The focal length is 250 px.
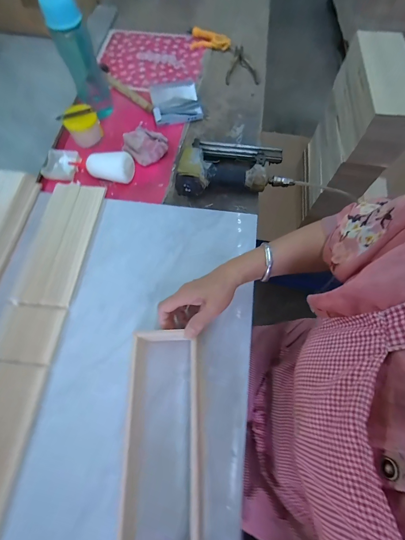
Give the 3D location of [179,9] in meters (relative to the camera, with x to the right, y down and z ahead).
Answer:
(-0.085, -0.951, 0.920)

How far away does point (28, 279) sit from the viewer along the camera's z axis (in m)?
0.484

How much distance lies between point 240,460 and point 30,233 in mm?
554

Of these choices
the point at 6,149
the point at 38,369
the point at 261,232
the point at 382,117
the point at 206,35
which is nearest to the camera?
the point at 38,369

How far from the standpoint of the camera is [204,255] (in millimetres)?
517

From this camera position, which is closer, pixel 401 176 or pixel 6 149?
pixel 6 149

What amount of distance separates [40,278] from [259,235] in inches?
32.66

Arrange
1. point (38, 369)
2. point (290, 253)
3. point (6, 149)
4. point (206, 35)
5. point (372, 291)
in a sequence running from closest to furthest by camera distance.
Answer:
1. point (372, 291)
2. point (290, 253)
3. point (38, 369)
4. point (6, 149)
5. point (206, 35)

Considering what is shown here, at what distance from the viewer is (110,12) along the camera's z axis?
86.8cm

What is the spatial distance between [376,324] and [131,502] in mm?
374

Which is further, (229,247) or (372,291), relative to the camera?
(229,247)

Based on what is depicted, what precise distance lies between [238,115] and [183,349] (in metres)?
0.613

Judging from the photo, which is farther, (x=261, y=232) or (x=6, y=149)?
(x=261, y=232)

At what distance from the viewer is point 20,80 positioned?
0.726 metres

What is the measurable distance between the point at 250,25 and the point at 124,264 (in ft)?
3.102

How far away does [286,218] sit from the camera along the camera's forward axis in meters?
1.013

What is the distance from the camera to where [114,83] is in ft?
2.375

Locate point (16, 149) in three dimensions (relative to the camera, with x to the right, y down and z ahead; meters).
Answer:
(-0.450, -0.291, 0.610)

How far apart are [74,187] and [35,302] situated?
258 millimetres

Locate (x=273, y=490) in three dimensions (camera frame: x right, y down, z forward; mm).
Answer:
(120, 376, 430)

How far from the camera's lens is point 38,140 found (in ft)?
1.989

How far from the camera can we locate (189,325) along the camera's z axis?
380mm

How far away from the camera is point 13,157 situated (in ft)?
2.014
